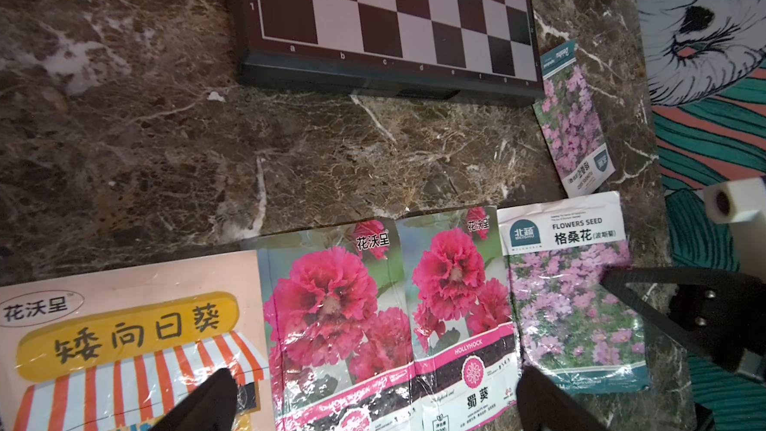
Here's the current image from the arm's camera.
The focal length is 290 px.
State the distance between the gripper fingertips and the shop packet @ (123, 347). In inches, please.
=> 5.3 inches.
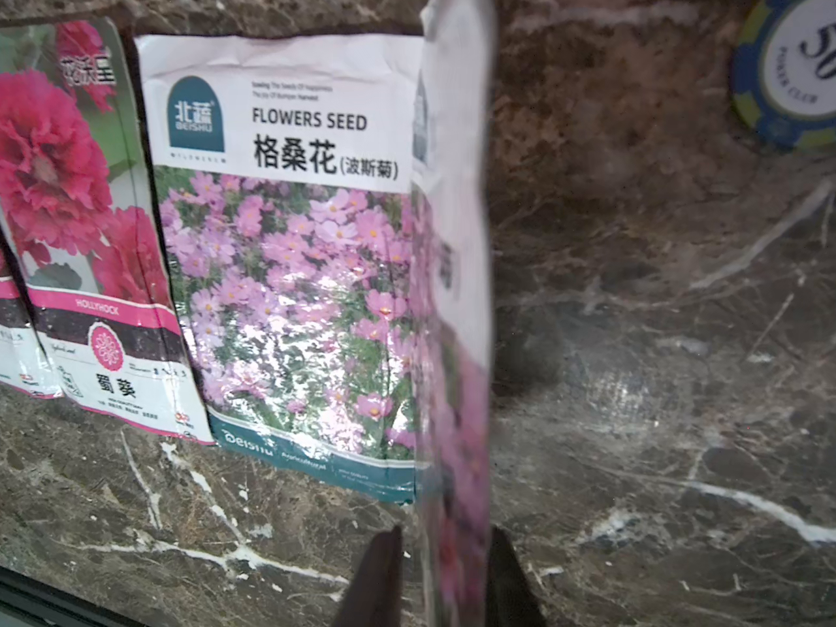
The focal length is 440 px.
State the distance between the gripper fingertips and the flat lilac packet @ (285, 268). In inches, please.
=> 4.4 inches.
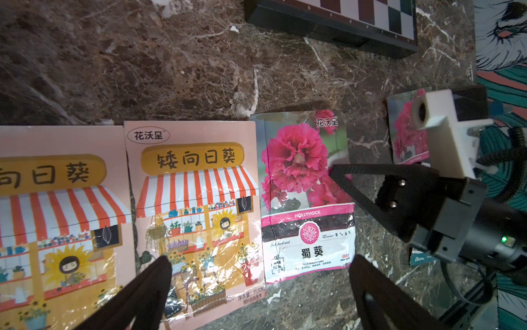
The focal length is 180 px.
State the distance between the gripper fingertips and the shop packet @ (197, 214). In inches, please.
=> 3.6 inches.
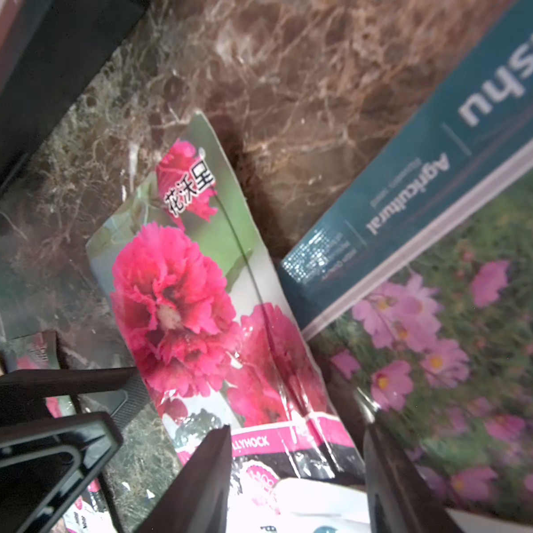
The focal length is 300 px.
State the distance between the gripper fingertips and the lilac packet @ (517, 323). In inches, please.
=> 2.8 inches.
